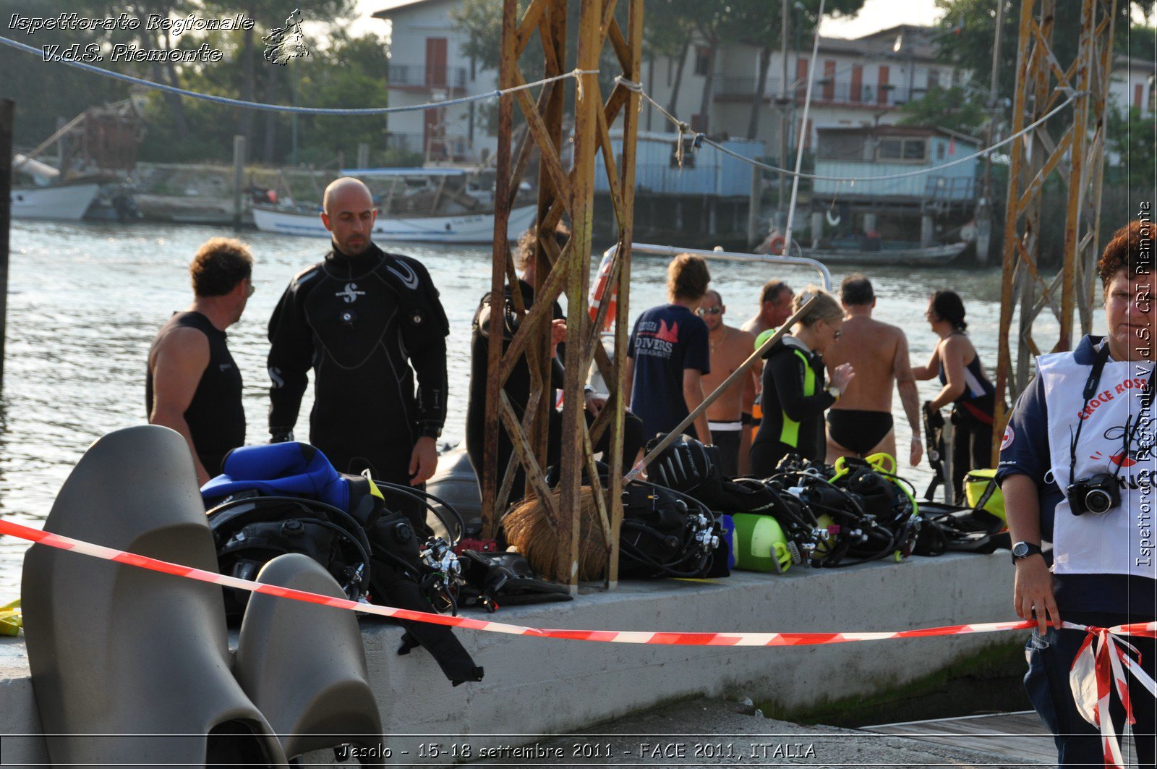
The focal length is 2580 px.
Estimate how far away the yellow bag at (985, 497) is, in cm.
1329.7
